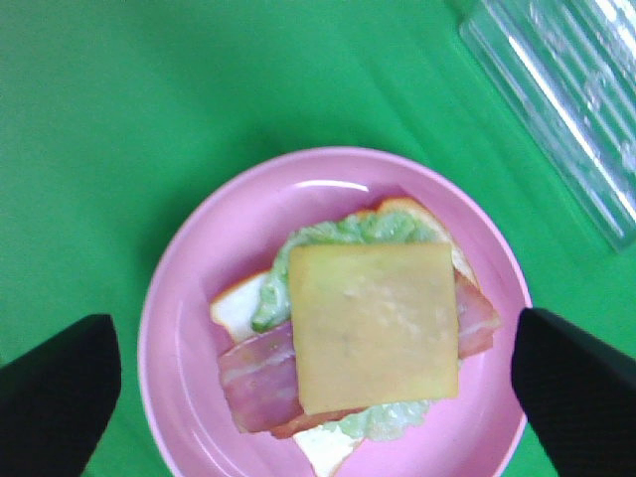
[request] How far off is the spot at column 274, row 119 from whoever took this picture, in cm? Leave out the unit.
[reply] 28.5
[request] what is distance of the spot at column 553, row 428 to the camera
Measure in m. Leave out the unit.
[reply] 0.105
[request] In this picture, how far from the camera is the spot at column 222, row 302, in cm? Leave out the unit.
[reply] 25.2
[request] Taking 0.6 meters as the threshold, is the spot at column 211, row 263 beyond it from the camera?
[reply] no
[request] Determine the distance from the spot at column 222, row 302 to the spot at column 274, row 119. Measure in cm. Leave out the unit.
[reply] 10.8
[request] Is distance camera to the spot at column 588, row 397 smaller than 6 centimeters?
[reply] no
